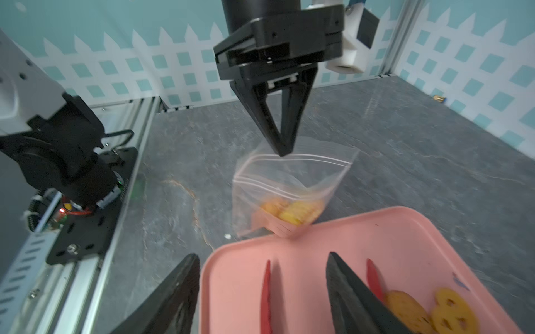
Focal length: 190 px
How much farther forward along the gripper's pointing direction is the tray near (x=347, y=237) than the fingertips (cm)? 12.2 centimetres
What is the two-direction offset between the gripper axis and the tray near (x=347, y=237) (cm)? 11.2 centimetres to the right and 11.1 centimetres down
